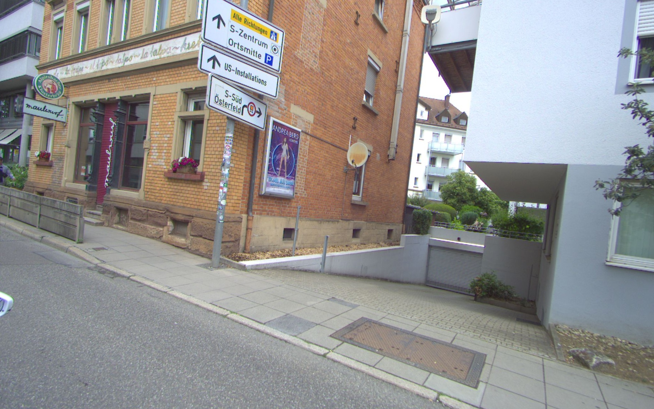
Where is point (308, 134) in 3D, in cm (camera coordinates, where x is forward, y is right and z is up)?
(985, -59, 222)

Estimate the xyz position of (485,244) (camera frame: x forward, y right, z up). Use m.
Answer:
(18.12, 8.48, -1.59)

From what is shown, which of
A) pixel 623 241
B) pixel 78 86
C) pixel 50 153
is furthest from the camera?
pixel 50 153

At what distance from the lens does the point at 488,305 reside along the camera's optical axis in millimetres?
11842

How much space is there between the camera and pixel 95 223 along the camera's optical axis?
381 inches

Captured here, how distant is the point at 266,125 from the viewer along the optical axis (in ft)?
24.8

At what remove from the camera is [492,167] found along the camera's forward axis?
7118mm

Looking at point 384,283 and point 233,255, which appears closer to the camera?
point 233,255

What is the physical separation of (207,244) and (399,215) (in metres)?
11.7

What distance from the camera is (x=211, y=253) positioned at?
7453 millimetres

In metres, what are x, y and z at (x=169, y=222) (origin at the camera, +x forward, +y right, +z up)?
(8.41, -3.98, -0.21)

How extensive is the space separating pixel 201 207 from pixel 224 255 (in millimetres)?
1254

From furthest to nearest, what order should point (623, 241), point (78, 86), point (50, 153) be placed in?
point (50, 153), point (78, 86), point (623, 241)

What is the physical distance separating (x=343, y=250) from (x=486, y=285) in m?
6.42

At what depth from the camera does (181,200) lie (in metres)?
8.22

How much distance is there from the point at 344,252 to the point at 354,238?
2.47m

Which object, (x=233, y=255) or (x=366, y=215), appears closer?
(x=233, y=255)

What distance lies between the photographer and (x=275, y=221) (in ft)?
29.3

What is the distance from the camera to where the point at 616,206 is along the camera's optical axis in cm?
559

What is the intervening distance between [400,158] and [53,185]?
555 inches

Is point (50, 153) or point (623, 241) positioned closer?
point (623, 241)

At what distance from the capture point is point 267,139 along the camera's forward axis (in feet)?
27.1

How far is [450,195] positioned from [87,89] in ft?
110
